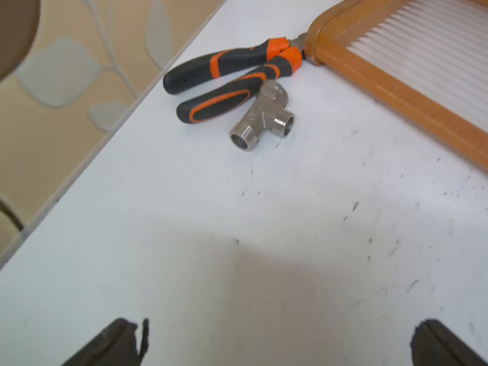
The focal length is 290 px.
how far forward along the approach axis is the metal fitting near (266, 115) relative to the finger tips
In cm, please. 15.4 cm
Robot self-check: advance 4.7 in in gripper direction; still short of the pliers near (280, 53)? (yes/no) yes
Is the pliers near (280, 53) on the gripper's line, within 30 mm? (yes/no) no
